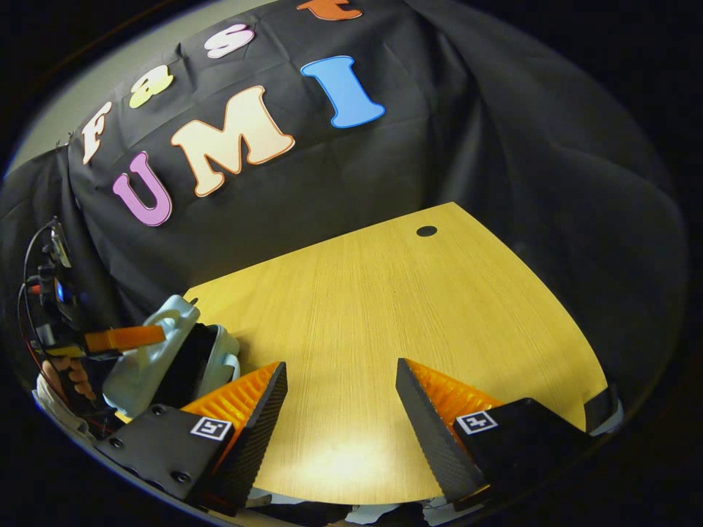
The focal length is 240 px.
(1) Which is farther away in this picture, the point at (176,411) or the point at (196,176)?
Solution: Of the two, the point at (176,411) and the point at (196,176), the farther is the point at (196,176).
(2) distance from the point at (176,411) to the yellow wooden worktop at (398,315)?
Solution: Taking depth into account, the point at (176,411) and the yellow wooden worktop at (398,315) are 382mm apart.
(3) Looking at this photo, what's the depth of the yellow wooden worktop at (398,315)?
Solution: The distance between the lens and the yellow wooden worktop at (398,315) is 404mm.
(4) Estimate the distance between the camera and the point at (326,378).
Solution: From the lens, the point at (326,378) is about 333mm away.
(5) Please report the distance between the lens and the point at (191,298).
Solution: The camera is separated from the point at (191,298) by 760mm.
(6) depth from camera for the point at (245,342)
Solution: The photo places the point at (245,342) at a depth of 463mm.
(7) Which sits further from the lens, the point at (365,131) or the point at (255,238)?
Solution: Of the point at (255,238) and the point at (365,131), the one sitting further away is the point at (255,238).
